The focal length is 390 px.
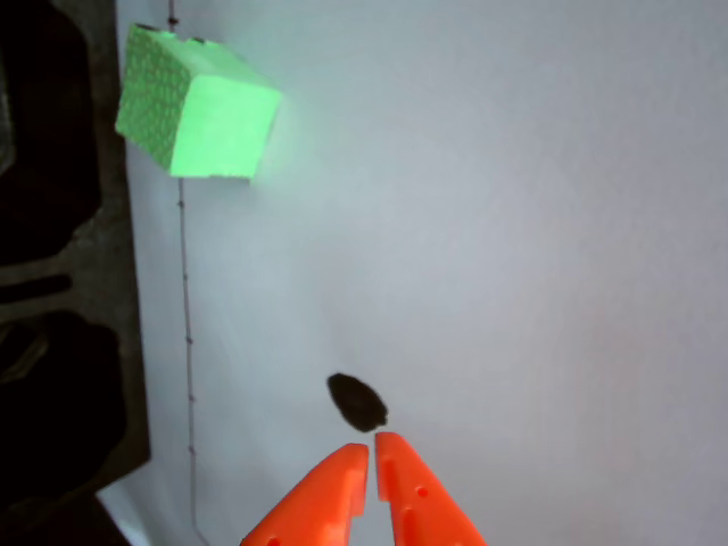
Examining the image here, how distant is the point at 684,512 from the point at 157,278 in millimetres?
216

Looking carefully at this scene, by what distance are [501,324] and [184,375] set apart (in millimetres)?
168

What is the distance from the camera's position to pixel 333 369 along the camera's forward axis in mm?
141

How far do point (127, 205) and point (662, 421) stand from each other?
22.2 cm

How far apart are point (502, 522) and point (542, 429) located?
0.111 ft

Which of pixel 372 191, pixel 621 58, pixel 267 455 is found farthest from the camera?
pixel 267 455

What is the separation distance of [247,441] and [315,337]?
0.076 m

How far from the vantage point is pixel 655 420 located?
86 millimetres

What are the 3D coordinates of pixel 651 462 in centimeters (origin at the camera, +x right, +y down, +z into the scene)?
(6.5, 4.1, 8.8)

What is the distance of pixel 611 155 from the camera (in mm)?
81

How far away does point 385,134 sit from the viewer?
11.2cm

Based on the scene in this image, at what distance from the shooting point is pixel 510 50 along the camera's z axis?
89mm

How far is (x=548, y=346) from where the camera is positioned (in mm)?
97

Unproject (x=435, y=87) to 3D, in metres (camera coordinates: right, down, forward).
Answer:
(0.019, -0.049, 0.100)

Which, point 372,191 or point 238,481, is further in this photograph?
point 238,481

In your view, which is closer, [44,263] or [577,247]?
[577,247]

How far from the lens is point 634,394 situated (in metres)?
0.088

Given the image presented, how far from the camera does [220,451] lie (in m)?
0.198

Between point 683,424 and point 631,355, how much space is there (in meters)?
0.017

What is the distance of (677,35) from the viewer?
0.233 ft

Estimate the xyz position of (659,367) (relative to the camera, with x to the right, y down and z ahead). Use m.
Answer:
(0.063, 0.019, 0.084)

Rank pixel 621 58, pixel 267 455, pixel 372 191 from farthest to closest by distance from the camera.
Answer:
1. pixel 267 455
2. pixel 372 191
3. pixel 621 58

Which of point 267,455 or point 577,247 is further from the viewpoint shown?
point 267,455
